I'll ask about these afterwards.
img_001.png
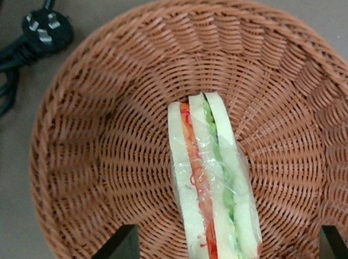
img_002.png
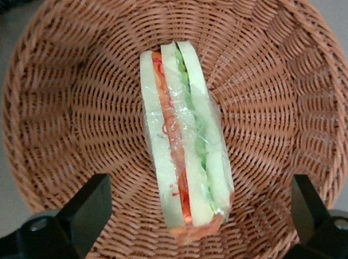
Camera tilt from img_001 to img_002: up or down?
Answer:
Down.
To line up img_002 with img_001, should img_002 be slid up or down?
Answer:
Down.
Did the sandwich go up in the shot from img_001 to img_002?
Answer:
Yes.
